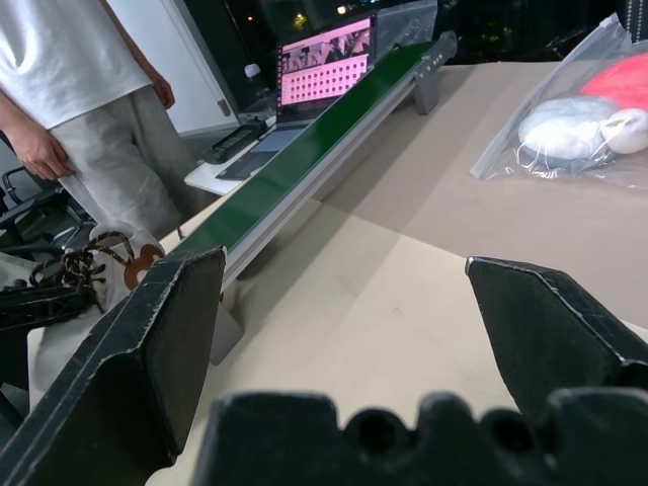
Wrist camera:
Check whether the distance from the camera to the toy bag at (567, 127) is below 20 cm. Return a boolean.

false

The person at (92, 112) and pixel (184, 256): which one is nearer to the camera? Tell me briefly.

Pixel (184, 256), I think.

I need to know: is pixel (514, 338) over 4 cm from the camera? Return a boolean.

true

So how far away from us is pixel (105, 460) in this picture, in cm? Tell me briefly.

Depth: 5.7 cm.

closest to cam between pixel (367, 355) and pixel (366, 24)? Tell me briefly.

Pixel (367, 355) is closest.

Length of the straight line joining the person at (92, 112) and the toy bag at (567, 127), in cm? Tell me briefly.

About 94.9 cm apart.

